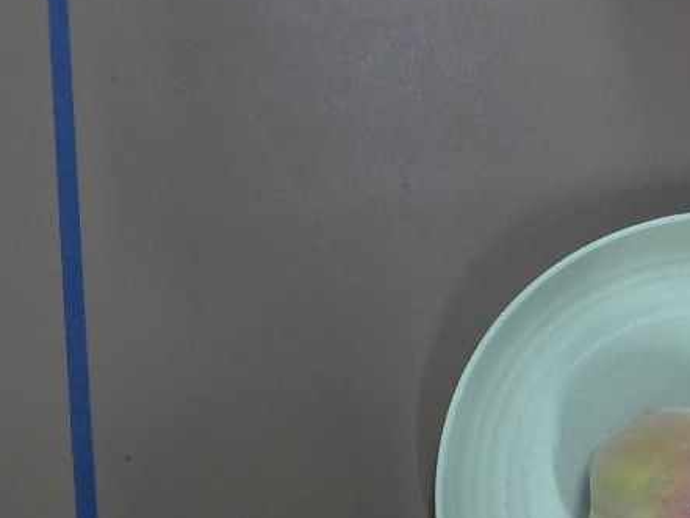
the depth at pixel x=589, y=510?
I'd estimate 11.9 inches.
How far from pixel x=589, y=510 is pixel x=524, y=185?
Looks like 5.6 inches.
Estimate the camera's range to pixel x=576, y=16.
About 13.0 inches.
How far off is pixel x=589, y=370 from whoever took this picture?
12.1 inches or so.
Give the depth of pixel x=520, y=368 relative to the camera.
11.8 inches.
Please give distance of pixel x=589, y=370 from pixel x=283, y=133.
They're about 6.7 inches apart.
